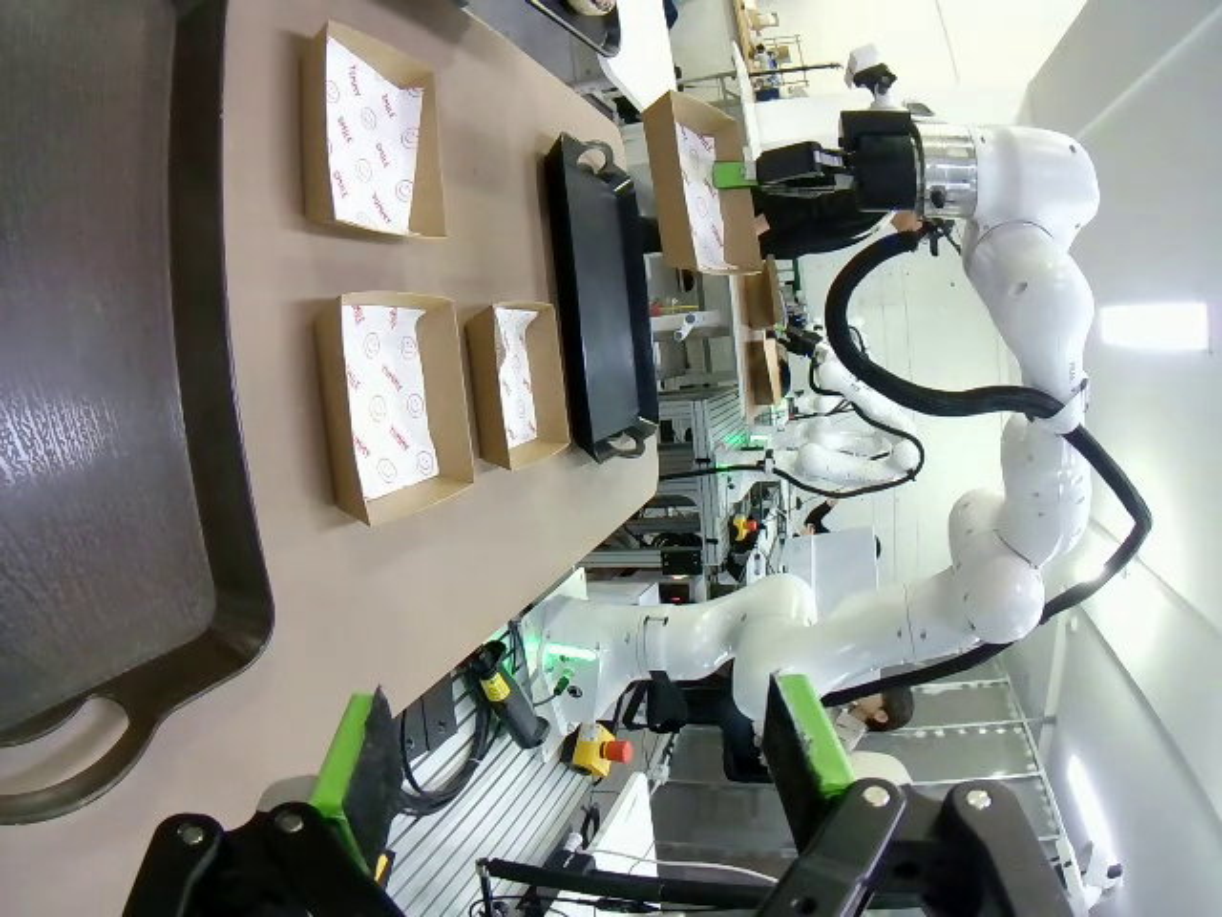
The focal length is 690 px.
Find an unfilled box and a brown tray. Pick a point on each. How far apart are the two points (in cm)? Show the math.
Unfilled box: at (388, 344), depth ≈ 47.5 cm
Brown tray: at (134, 577), depth ≈ 27.3 cm
Gap across the image ≈ 15.7 cm
Depth gap = 47.5 - 27.3 = 20.2 cm
Distance = √(gap across the image² + depth gap²) = √(15.7² + 20.2²) = 25.6 cm
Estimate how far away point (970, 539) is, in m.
0.76
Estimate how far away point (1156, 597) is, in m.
2.38
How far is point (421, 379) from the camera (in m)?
0.51
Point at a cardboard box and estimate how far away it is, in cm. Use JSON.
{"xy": [333, 170], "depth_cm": 41.8}
